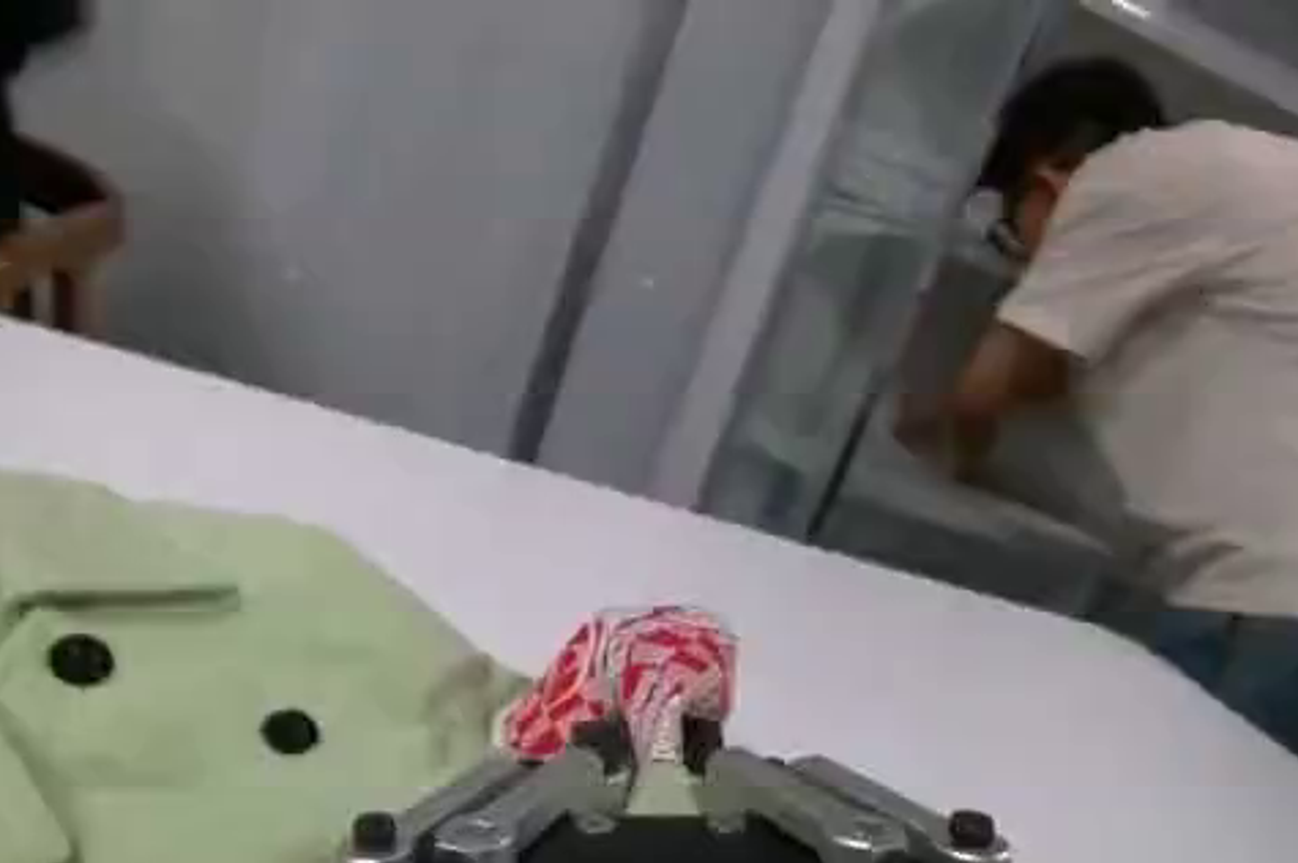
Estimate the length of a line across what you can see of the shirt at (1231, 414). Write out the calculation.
Actual size ≈ 46.9 cm
Opposite edges: (1231, 126), (1231, 610)
Apparent size = 610 − 126 = 484 px
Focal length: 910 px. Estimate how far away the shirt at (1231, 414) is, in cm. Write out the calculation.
Depth = focal length × actual size / apparent size = 910 × 46.9 / 484 = 88.2 cm
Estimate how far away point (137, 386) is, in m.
0.485
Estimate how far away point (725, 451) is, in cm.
160.6
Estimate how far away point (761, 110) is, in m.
1.715
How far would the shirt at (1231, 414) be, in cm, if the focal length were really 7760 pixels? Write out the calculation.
Depth = focal length × actual size / apparent size = 7760 × 46.9 / 484 = 752.0 cm
